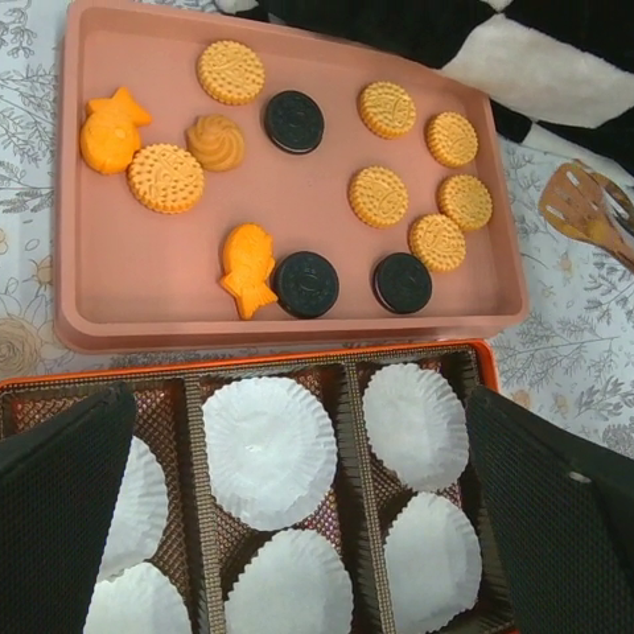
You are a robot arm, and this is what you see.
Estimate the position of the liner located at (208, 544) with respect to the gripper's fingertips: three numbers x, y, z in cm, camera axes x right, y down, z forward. -5.4, 10.4, 16.5
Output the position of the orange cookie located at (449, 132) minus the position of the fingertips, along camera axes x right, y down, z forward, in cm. 11.8, -17.6, 31.9
